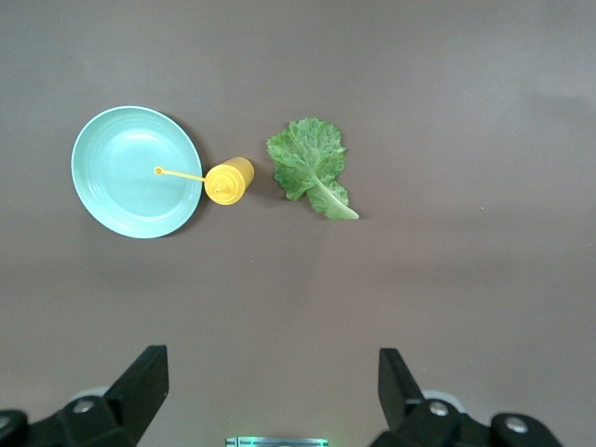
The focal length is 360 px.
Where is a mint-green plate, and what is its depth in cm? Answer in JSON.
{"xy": [136, 171], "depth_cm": 55.9}
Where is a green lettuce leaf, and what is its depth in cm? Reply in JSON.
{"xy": [309, 168], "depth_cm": 53.8}
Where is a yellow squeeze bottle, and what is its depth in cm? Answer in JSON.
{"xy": [229, 180], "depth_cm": 41.5}
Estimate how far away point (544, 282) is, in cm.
60.1
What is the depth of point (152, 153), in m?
0.552
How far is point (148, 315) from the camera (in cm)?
62.4
